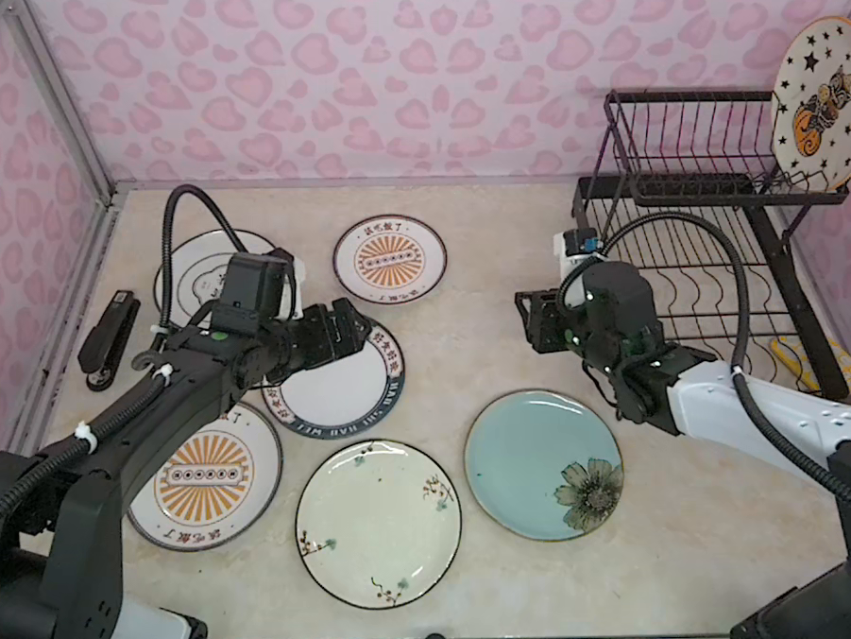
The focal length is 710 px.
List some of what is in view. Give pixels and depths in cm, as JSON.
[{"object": "star and cat plate", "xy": [825, 83], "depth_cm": 90.1}, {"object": "black stapler", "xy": [122, 312], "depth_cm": 103.8}, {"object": "cream floral branch plate", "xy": [379, 523], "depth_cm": 85.6}]
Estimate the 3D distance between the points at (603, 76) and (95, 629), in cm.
96.9
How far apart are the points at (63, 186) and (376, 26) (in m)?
0.573
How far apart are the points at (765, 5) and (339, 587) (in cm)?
97.0
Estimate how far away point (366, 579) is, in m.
0.812
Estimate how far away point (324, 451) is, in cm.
91.8
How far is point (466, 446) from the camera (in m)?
0.905
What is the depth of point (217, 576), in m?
0.833
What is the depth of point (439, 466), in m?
0.893
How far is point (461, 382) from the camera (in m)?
0.988
